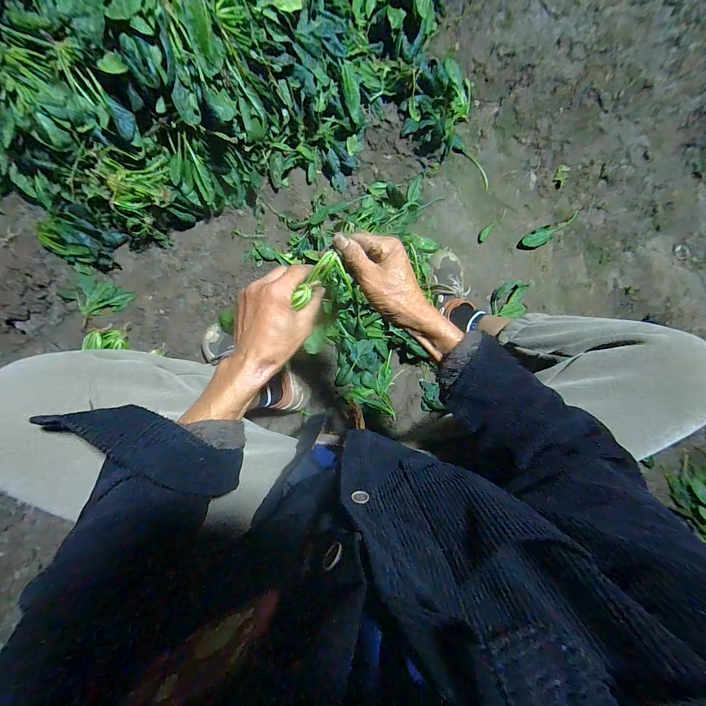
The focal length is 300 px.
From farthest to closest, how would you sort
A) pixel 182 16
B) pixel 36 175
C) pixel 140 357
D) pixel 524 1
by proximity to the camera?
1. pixel 524 1
2. pixel 36 175
3. pixel 182 16
4. pixel 140 357

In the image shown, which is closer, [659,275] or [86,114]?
[86,114]

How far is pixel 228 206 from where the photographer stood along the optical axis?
664 millimetres

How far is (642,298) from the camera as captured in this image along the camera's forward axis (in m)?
0.873

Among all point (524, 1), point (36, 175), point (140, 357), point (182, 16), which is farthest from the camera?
point (524, 1)

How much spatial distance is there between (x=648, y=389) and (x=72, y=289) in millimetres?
944

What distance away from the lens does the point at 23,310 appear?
616 millimetres

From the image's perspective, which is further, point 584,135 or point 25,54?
point 584,135

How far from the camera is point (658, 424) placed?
341 millimetres

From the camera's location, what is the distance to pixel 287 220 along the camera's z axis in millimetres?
690

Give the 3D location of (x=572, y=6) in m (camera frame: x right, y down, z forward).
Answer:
(0.625, -0.985, 0.864)

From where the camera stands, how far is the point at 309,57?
0.573 metres

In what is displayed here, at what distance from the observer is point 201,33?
480 mm

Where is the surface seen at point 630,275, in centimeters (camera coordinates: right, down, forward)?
(77.6, -21.6, 84.9)

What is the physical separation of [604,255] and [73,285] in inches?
50.76

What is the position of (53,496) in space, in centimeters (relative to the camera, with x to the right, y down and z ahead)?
(-24.5, 11.8, 24.9)

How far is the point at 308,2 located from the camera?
0.557 m

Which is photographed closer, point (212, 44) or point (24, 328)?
point (212, 44)

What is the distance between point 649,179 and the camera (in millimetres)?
880

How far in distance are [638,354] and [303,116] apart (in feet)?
2.294

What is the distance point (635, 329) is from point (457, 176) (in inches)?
23.90

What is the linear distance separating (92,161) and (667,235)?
1432mm

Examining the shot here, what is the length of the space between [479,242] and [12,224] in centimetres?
102.6
